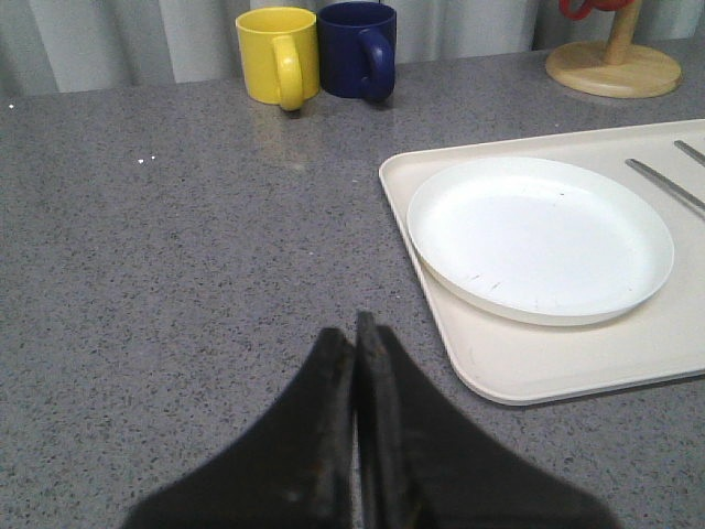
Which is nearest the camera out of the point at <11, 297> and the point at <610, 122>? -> point at <11, 297>
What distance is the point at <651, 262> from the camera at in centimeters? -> 37.9
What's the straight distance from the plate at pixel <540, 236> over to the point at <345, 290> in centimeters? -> 15.7
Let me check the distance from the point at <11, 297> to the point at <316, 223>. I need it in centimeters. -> 22.4
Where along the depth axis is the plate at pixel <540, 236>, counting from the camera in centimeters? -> 41.3
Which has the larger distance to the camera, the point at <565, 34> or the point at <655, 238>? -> point at <565, 34>
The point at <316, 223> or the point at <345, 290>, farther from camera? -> point at <316, 223>
